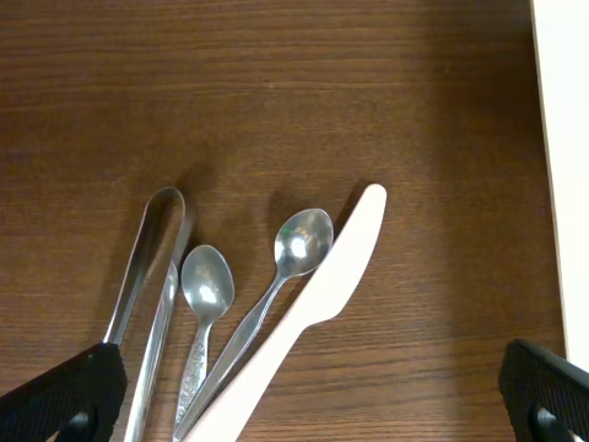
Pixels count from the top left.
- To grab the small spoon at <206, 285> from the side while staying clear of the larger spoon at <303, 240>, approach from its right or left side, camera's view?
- Left
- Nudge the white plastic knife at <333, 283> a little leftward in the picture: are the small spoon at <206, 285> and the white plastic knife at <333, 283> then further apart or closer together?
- Closer together
